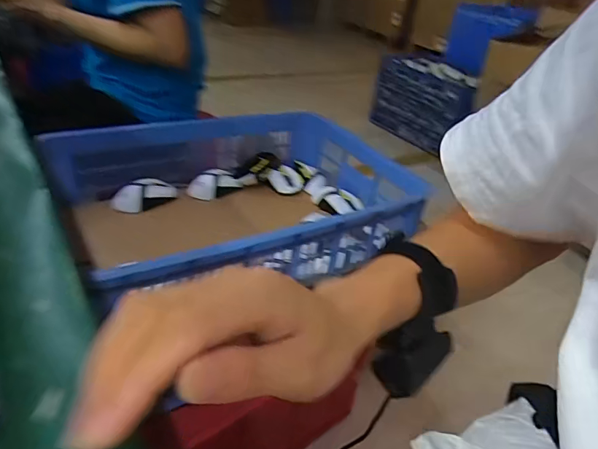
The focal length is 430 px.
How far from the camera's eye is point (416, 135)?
2.509 metres

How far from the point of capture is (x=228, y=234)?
0.886 meters

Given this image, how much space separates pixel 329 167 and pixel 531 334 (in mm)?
788

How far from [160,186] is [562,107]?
745 mm

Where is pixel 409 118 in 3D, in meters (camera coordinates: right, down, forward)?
(0.623, -0.599, 2.444)

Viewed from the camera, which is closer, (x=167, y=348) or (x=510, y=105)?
(x=167, y=348)

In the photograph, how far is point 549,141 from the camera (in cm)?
24.9

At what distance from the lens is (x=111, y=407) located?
0.148m

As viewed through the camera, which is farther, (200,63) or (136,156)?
(200,63)

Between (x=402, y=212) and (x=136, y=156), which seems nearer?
(x=402, y=212)

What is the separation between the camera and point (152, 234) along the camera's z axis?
82.0 cm

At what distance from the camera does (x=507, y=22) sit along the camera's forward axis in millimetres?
2409

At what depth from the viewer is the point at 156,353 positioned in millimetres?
156

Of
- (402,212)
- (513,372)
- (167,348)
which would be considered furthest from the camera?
(513,372)

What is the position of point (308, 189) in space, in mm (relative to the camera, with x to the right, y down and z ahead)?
(20, -76, 956)

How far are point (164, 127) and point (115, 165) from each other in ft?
0.395

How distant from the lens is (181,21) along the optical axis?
86.6 cm

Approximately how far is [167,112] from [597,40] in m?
0.835

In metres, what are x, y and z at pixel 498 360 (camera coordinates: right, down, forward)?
(0.580, 0.396, 1.260)

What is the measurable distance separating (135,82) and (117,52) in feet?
0.200

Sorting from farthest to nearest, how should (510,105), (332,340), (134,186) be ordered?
(134,186) > (510,105) > (332,340)

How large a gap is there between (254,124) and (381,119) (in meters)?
1.827

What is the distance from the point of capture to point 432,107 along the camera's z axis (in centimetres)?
234.0
